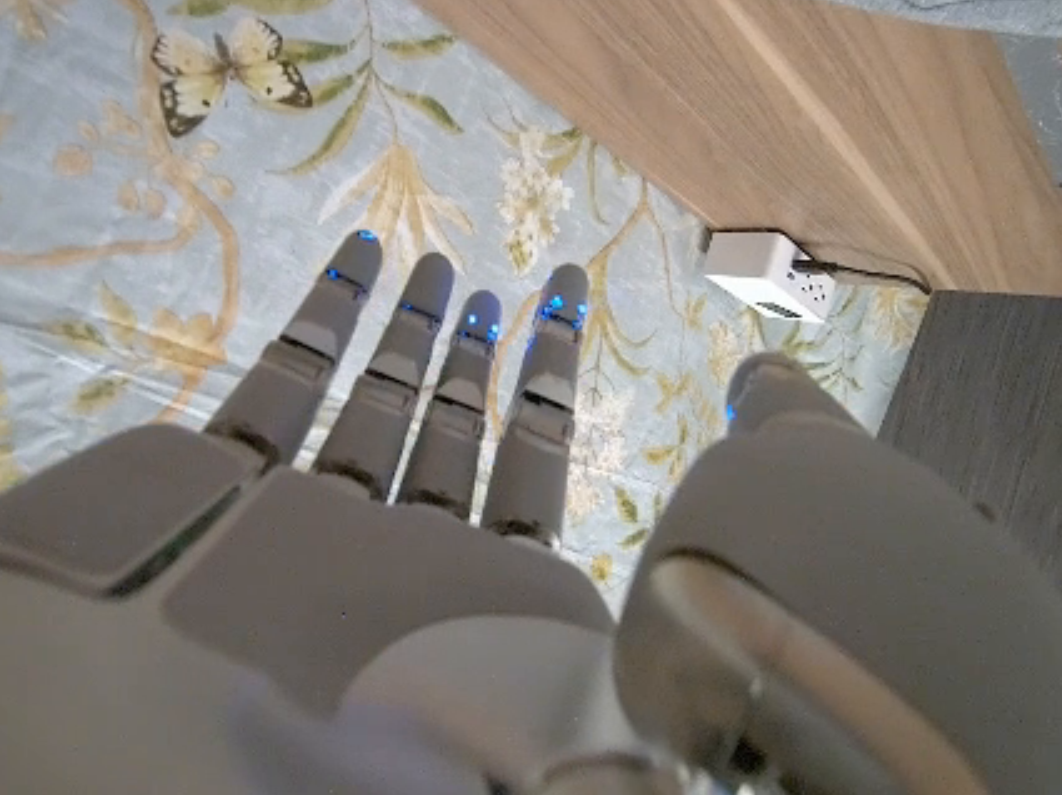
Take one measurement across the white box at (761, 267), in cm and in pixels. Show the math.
Actual span ≈ 15.1 cm
Endpoints: (710, 238), (829, 307)
Span in pixels = √((829 − 710)² + (307 − 238)²) = 138 px
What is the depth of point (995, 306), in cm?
139.2
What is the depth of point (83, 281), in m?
0.290
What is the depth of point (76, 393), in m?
0.296
